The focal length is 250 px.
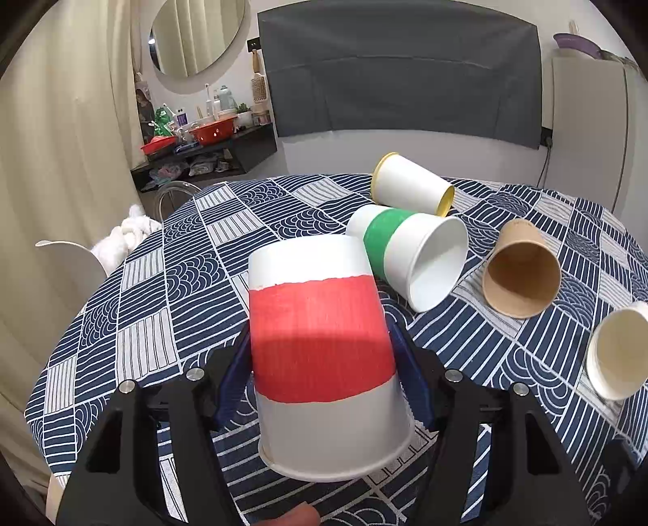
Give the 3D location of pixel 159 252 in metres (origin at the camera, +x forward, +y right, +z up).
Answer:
(0.303, -0.234, 0.016)

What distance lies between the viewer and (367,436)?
0.246 ft

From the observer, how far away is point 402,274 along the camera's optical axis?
0.161 meters

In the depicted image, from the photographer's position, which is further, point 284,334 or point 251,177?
point 251,177

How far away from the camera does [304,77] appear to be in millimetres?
775

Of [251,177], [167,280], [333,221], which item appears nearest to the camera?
[167,280]

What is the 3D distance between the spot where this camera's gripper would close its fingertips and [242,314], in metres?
0.100

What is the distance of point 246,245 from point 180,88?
45.60 inches

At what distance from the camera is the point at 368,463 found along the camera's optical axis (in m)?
0.070

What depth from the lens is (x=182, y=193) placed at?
0.765 m

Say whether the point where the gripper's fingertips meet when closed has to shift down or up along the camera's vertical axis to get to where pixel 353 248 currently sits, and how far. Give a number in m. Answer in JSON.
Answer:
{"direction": "up", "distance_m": 0.041}

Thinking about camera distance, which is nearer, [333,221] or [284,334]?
[284,334]

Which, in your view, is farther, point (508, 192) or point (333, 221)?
point (508, 192)

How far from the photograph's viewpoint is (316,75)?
76.1 centimetres

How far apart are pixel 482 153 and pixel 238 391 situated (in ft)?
3.627

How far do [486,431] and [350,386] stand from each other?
11.0 centimetres

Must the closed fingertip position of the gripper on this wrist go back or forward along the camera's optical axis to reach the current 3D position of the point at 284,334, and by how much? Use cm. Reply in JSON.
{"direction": "back", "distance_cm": 4.6}

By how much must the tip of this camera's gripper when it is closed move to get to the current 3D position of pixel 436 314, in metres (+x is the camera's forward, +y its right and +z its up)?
(0.049, 0.090, -0.005)

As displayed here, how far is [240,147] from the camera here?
0.753 m

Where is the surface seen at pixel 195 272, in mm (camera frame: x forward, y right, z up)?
(259, -145, -9)

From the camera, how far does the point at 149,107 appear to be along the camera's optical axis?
86.7 centimetres

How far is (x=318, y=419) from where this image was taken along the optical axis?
0.248 feet

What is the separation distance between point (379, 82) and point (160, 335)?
0.985 metres

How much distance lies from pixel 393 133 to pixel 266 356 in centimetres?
98.5

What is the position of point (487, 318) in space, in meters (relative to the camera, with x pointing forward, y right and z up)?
(0.167, 0.133, -0.044)

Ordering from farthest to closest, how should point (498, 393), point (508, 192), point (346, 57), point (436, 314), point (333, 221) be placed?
1. point (346, 57)
2. point (508, 192)
3. point (333, 221)
4. point (436, 314)
5. point (498, 393)

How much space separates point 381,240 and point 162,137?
114.6 cm
